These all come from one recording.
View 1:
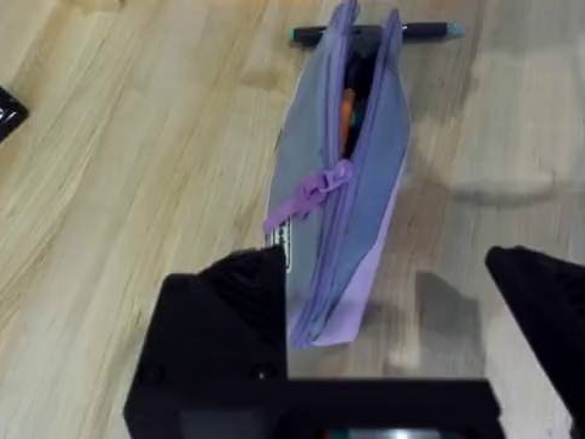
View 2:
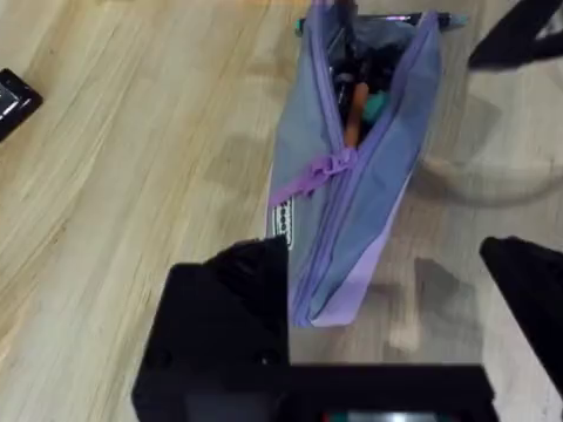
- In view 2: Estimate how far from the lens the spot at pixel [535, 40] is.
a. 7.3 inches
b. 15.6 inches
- a
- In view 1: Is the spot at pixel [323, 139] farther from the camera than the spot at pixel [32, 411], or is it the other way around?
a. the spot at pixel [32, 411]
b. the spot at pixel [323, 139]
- a
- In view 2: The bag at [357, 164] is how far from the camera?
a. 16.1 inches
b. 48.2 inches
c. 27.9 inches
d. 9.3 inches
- d
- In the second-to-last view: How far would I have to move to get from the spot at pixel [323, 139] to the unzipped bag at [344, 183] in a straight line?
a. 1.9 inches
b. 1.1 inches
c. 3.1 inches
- b
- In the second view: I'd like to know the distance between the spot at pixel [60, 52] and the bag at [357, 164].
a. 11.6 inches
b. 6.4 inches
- a
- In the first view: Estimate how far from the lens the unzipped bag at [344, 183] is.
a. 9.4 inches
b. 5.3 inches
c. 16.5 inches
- a
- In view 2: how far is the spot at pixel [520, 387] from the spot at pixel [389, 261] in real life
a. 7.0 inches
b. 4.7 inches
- b
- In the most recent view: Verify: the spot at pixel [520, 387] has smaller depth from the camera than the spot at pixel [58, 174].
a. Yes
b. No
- a
